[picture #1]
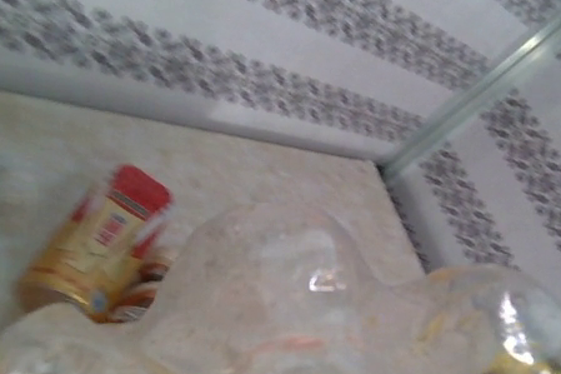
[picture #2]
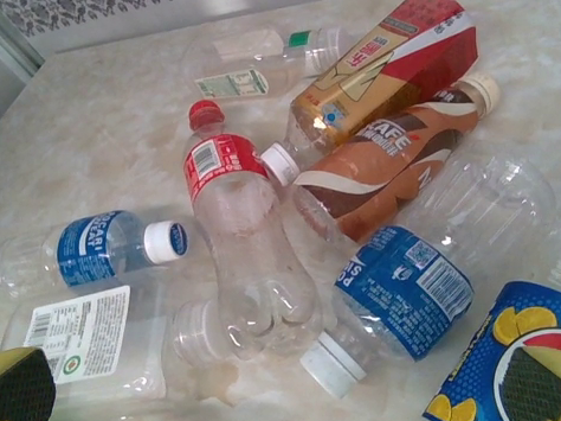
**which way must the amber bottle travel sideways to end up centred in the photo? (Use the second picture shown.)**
left

